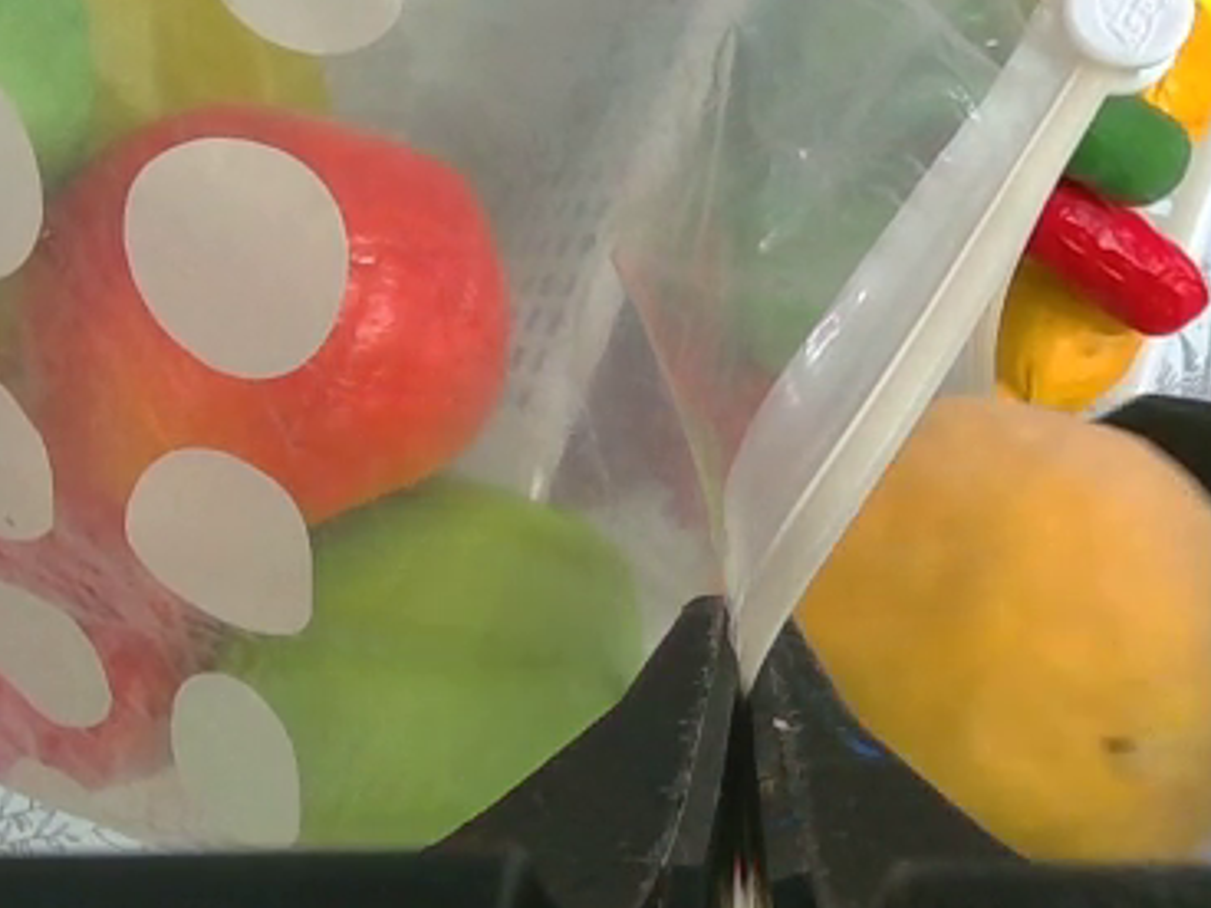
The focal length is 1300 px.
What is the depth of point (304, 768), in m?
0.170
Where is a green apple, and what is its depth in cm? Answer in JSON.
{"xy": [475, 620], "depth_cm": 15.7}
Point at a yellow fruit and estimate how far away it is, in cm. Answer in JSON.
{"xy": [1031, 610], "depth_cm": 15.3}
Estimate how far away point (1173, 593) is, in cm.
15.3
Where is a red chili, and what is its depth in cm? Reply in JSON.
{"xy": [1113, 258], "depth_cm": 39.9}
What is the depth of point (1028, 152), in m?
0.125
